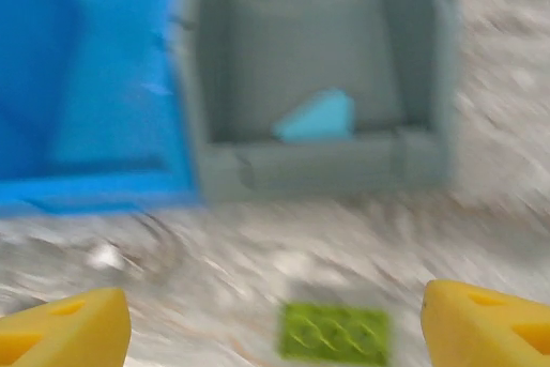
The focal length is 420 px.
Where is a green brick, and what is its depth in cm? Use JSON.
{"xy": [336, 333], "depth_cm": 23.6}
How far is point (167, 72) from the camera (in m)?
0.223
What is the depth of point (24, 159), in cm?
30.0
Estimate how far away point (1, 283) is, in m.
0.296
